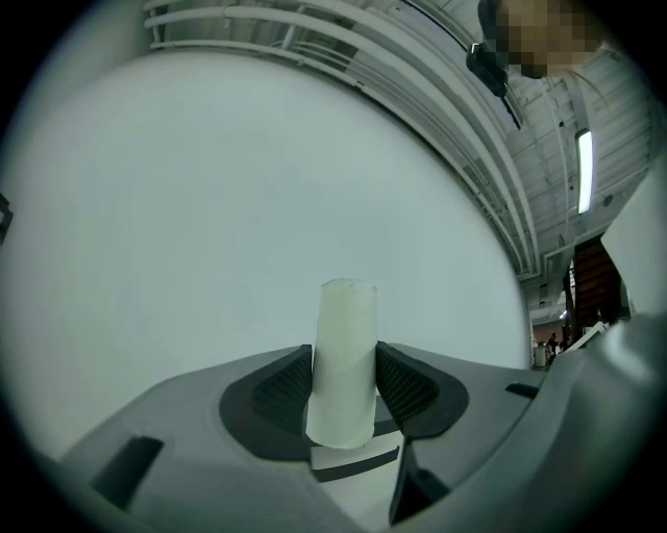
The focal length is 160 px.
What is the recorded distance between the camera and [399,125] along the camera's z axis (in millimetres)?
841

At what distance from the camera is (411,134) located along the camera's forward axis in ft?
2.89

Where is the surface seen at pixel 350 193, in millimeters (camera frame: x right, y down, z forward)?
(31, -168, 341)

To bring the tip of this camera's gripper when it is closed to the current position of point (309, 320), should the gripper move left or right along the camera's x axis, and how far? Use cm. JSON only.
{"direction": "left", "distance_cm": 4.9}

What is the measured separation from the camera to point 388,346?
0.10 m

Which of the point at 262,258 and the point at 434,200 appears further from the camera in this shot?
the point at 434,200

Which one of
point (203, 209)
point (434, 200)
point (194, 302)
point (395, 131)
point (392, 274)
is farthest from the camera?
point (395, 131)

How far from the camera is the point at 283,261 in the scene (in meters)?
0.23

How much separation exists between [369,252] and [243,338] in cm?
25.7

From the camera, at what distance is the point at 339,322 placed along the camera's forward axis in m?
0.11

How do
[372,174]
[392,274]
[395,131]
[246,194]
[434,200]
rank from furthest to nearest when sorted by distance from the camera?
[395,131] → [434,200] → [372,174] → [392,274] → [246,194]

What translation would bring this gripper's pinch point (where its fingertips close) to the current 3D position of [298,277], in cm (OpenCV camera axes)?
(-6.6, -3.7, 12.0)

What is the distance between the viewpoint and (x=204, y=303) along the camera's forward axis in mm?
163

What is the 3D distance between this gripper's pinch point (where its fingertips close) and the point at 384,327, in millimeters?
189

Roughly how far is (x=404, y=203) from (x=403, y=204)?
0.034ft

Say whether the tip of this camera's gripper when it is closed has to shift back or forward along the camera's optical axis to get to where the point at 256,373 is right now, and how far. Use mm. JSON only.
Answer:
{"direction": "back", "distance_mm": 47}

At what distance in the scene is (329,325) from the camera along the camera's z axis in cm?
10.8

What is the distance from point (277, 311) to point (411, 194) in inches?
21.21

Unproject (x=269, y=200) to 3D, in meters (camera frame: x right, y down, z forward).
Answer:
(-0.116, -0.113, 0.245)

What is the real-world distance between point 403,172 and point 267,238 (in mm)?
574

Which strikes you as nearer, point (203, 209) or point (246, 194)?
point (203, 209)

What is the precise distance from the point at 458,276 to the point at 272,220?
1.933 feet

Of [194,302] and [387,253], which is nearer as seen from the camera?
[194,302]

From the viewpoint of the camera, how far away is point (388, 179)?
44.7 cm

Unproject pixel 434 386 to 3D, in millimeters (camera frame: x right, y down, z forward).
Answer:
(43, 54, 53)

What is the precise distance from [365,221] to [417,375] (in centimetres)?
30.7

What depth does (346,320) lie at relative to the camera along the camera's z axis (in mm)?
106
